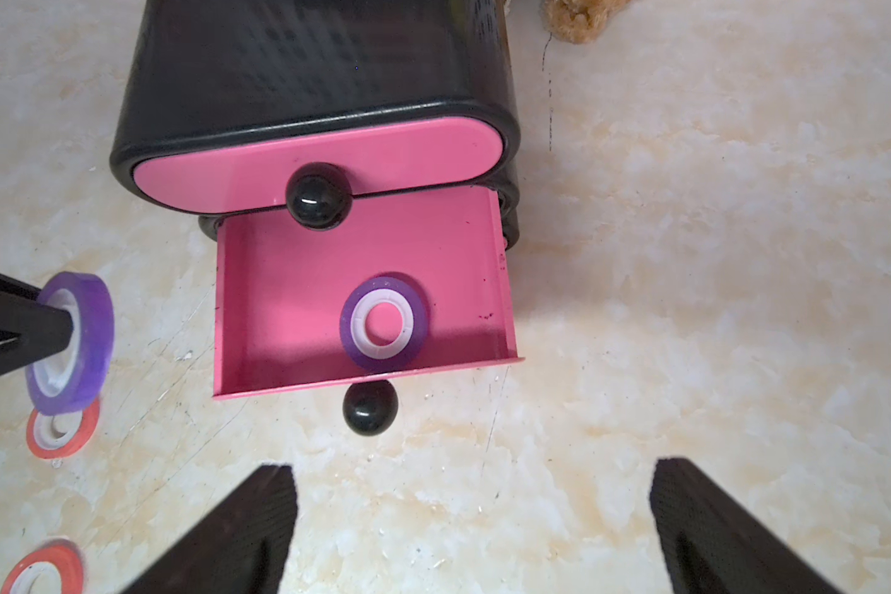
Determine the lateral and vertical displacement of the end effector required to align it with the smaller knob at pixel <318, 198> in the gripper's own frame.
[A] right by 69 millimetres and down by 22 millimetres
[B] left by 69 millimetres and up by 22 millimetres
[C] right by 69 millimetres and up by 22 millimetres
[D] left by 69 millimetres and down by 22 millimetres
[B]
What is the lateral distance, with direction, from the gripper tips to the bottom drawer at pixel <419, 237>?
[A] right by 33 millimetres
[B] left by 33 millimetres
[B]
Along the gripper's pointing direction, how far is the fingertip plane from the bottom drawer?
[A] 397 millimetres
[B] 192 millimetres
[B]
Along the approach direction, how far is the smaller knob at pixel <318, 198> past the fingertips?
[A] 190 millimetres
[B] 298 millimetres
[C] 78 millimetres
[D] 121 millimetres
[D]
